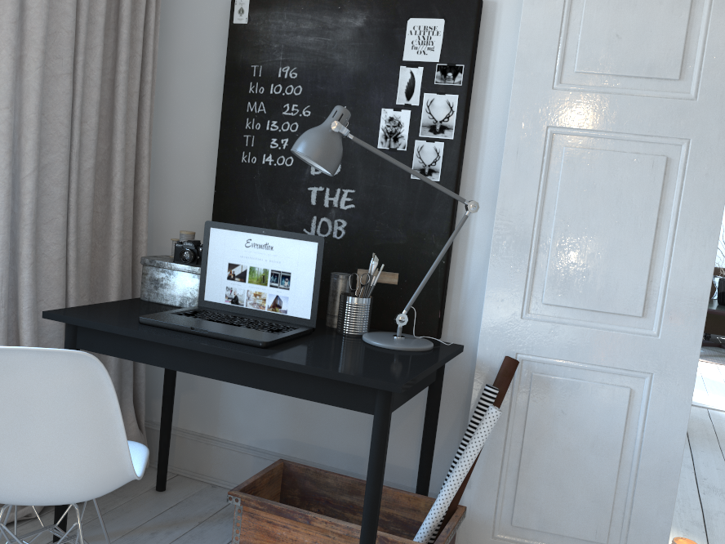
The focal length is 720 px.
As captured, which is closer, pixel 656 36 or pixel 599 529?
pixel 656 36

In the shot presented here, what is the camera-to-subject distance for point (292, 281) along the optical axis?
2.34 metres

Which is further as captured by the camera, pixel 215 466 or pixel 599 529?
pixel 215 466

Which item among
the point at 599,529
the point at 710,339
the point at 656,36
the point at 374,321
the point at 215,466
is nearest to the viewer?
the point at 656,36

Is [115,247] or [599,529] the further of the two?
[115,247]

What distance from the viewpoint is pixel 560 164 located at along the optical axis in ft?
7.35

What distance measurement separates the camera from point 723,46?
6.91 ft

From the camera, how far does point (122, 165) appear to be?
2.65m

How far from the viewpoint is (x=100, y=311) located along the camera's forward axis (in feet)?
7.55

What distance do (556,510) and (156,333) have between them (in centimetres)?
137

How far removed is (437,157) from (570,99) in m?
0.48

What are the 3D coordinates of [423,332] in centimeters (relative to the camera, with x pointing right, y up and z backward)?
(21, -21, -252)

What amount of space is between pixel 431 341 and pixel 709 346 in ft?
19.5

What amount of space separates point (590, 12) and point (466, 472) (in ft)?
4.68

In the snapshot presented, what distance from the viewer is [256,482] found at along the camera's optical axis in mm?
2313

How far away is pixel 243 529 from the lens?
2200 millimetres

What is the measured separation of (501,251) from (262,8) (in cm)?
127

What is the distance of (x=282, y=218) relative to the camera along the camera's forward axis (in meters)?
2.70

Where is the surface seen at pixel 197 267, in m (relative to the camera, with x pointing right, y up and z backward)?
(-0.56, 0.02, -2.48)

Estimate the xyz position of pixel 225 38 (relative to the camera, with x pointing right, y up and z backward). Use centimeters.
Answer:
(-53, 90, -281)

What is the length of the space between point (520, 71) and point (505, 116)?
22 centimetres

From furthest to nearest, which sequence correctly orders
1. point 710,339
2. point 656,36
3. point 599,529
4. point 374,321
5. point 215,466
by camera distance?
point 710,339 > point 215,466 > point 374,321 > point 599,529 > point 656,36

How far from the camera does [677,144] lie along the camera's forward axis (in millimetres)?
2161
